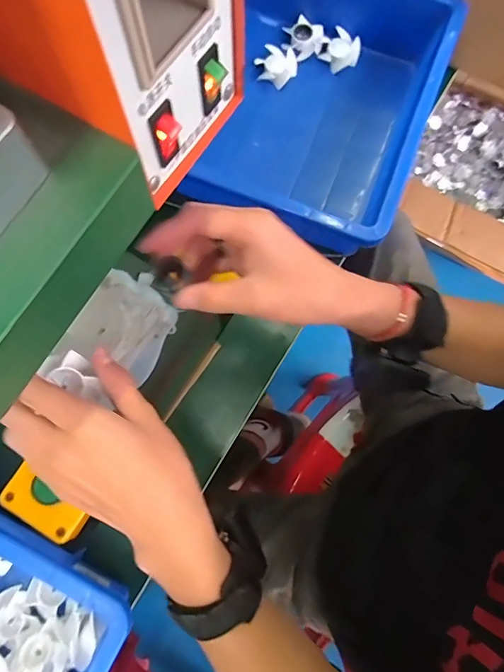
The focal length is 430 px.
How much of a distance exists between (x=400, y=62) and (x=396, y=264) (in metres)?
0.235

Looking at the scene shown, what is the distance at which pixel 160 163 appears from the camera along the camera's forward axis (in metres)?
0.206

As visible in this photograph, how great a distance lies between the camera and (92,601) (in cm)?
31.5

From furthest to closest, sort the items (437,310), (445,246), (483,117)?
1. (483,117)
2. (445,246)
3. (437,310)

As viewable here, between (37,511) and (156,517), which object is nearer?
(156,517)

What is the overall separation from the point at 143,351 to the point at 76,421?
119 mm

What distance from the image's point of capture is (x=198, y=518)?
273mm

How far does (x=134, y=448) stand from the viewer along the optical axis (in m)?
0.265

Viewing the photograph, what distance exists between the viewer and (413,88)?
50.4cm

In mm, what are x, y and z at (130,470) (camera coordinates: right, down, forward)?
(-73, 81, 261)

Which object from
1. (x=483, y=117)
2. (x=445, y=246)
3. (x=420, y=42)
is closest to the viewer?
(x=420, y=42)

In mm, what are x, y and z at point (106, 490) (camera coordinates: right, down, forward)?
(-88, 94, 264)

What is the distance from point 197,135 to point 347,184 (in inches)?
12.05

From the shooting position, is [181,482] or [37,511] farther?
[37,511]

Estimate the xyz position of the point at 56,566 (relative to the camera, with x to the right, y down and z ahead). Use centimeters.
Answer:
(-14.6, 17.2, 32.5)

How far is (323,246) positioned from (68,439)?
0.307 m

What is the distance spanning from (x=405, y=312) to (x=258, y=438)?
0.564 meters

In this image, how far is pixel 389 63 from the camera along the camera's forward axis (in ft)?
1.676

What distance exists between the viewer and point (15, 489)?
0.356m

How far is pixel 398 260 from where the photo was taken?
0.570m

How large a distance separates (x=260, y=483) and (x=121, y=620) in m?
0.555

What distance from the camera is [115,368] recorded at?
0.292 metres

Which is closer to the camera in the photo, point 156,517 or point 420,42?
point 156,517
